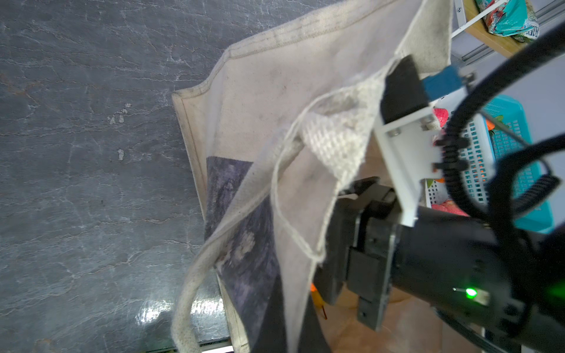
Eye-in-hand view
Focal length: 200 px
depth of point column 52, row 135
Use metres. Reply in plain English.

Relative to the camera, point column 52, row 135 sits at a depth of 0.248 metres.

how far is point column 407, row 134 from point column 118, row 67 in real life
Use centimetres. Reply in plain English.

From point column 118, row 67 to point column 407, row 134 it is 37.9 centimetres.

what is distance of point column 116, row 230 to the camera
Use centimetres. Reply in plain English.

The estimated depth of point column 116, row 230 from the camera is 25.7 centimetres.

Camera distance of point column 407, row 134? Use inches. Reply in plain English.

Point column 407, row 134 is at a depth of 4.5 inches.

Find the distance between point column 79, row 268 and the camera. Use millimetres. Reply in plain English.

Point column 79, row 268 is at a depth of 237 millimetres.

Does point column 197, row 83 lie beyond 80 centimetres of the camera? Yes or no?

No.

